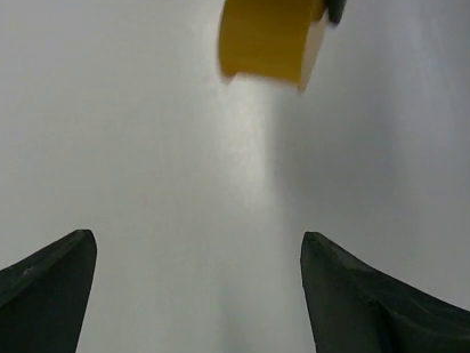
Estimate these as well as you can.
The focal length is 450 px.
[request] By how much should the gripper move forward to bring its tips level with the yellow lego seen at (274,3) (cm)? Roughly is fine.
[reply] Roughly 7 cm.
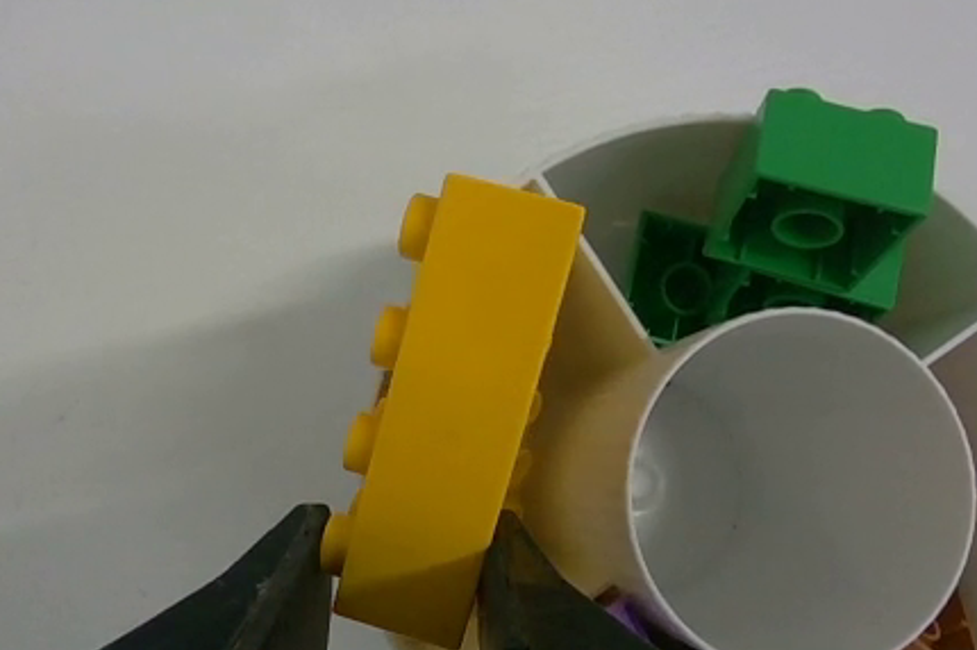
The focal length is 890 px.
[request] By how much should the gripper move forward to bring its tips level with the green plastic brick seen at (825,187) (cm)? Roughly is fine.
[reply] Roughly 5 cm.
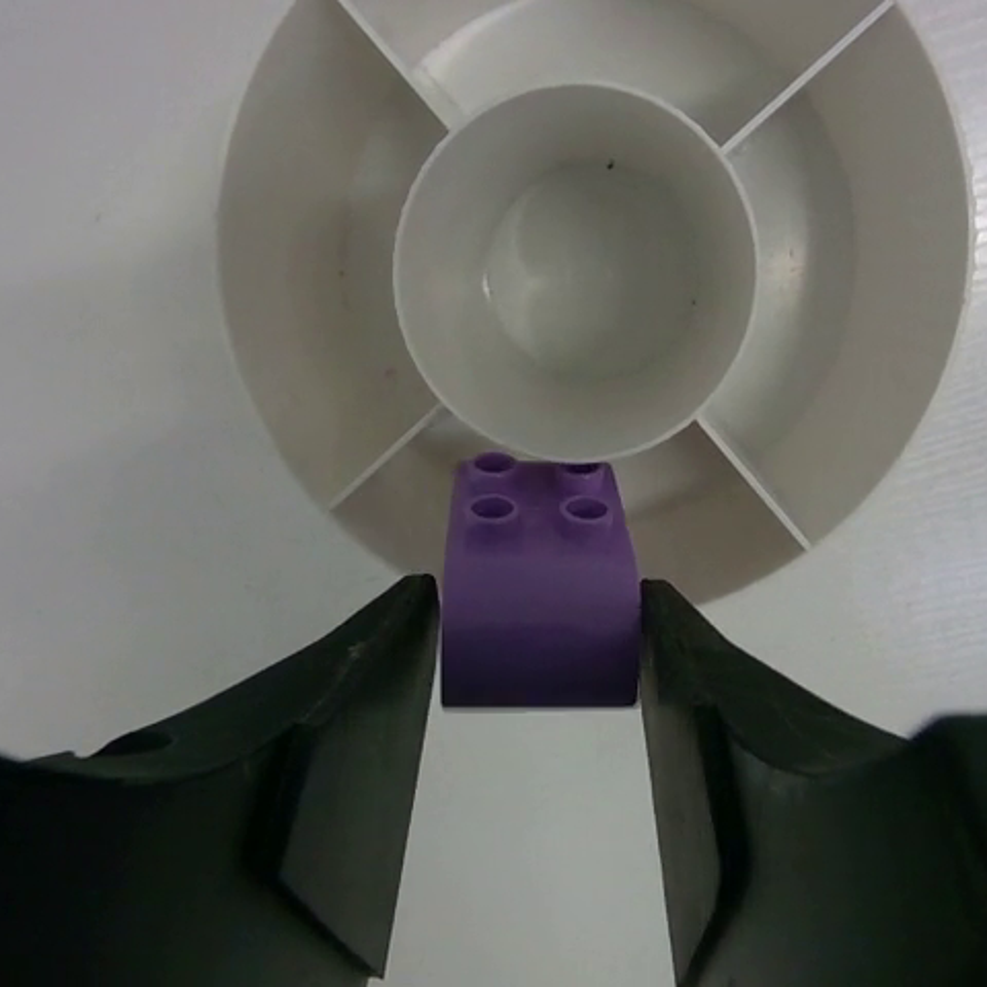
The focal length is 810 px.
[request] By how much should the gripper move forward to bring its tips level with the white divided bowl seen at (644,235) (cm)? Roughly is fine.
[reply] Roughly 11 cm.
